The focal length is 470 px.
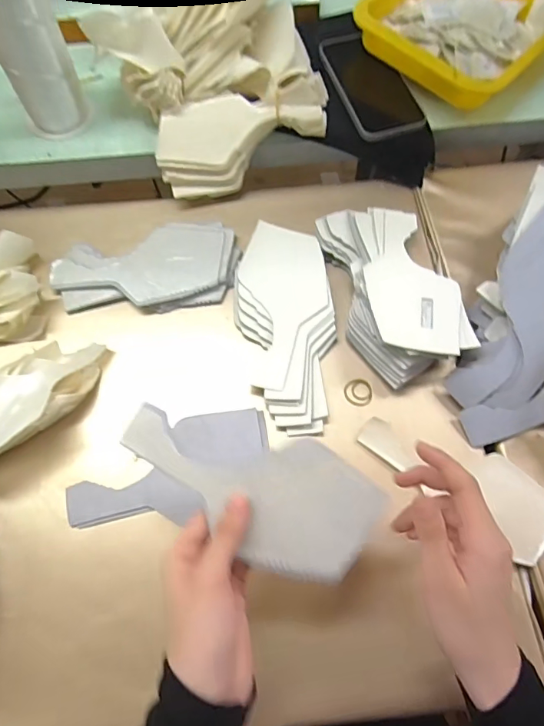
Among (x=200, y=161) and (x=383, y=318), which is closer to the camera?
(x=383, y=318)

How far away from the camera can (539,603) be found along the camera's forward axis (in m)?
0.395

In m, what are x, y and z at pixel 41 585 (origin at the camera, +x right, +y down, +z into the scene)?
(-0.196, 0.189, 0.401)

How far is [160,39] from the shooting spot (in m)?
0.509

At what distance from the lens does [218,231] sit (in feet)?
1.695

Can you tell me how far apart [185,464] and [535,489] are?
0.313 meters

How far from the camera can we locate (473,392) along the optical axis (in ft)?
1.446

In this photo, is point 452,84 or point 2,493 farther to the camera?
point 452,84

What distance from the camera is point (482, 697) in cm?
29.1

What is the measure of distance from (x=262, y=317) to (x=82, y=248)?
8.49 inches

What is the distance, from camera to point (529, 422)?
0.435 meters

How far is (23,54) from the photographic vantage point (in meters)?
0.478

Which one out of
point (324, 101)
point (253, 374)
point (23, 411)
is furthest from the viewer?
point (324, 101)

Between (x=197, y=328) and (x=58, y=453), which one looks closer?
(x=58, y=453)

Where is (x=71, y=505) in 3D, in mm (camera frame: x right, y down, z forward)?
(-180, 128, 423)

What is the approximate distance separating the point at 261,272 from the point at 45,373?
22.9 centimetres

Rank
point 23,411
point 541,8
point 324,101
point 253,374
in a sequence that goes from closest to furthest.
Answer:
1. point 23,411
2. point 253,374
3. point 324,101
4. point 541,8

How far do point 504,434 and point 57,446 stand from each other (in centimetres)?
41.6

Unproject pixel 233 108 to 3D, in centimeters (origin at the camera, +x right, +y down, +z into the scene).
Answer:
(-4.3, -28.3, 52.7)

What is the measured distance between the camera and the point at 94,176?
0.566 meters

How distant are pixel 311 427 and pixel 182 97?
0.387 metres

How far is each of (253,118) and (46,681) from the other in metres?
0.573

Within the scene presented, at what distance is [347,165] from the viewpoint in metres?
0.557
